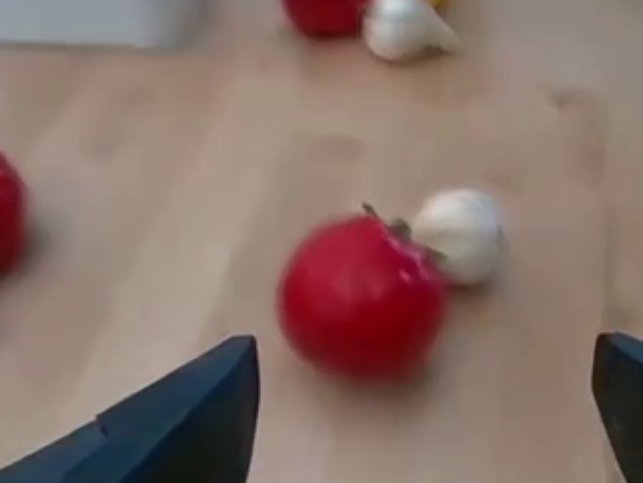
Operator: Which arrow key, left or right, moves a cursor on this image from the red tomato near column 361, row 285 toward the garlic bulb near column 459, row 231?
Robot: right
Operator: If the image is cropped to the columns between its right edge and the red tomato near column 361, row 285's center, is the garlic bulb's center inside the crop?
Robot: yes
